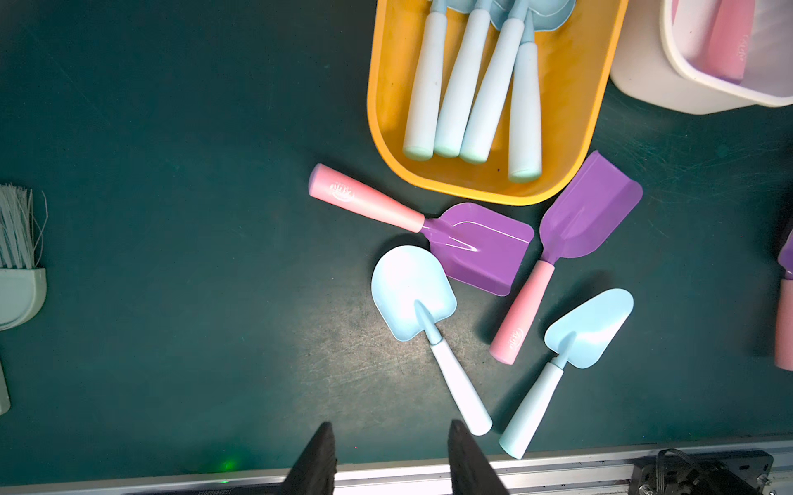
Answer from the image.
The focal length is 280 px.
In reach or out of reach: with a 6 inches straight-line reach from the fingertips, is the yellow box near (576, 50) within reach?
(A) No (B) Yes
(A) No
Which lateral direction should the end effector move to get clear of the purple shovel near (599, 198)?
(A) left (B) right
(A) left
Would advancing the gripper 4.6 inches along its pointing direction carry the fingertips beyond the point level with the purple shovel?
(A) Yes (B) No
(B) No
To get the yellow box near (576, 50) onto the purple shovel, is the required image direction down or up?
(A) up (B) down
(B) down
